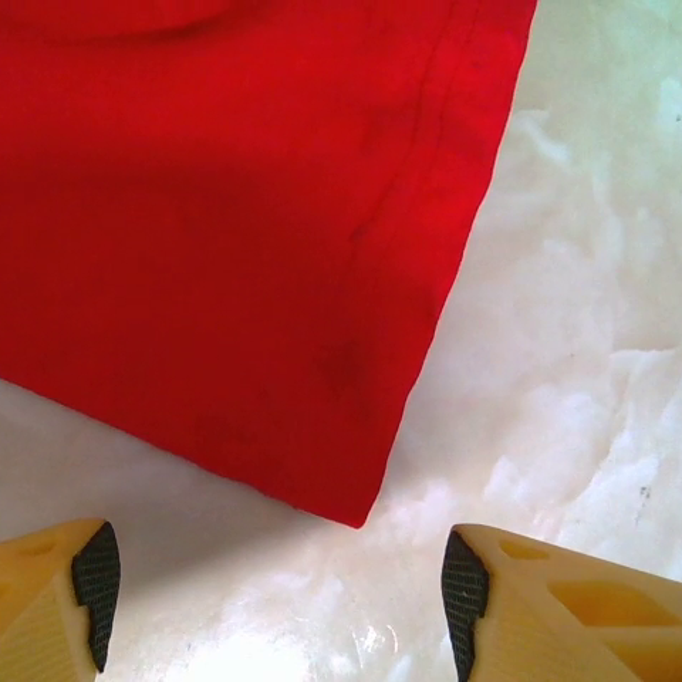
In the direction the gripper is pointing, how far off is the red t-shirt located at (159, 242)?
Roughly 3.6 centimeters.
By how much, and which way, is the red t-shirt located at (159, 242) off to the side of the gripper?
Something like 2.3 centimeters left.
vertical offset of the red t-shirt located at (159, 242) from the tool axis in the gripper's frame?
Move 4.3 centimeters up.
